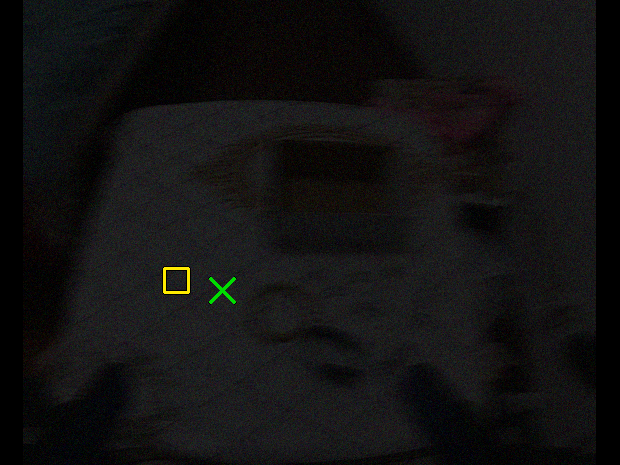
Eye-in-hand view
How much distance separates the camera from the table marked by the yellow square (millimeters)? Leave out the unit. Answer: 394
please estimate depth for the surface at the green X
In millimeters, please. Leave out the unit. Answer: 395
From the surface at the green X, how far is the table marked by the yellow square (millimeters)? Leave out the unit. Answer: 62
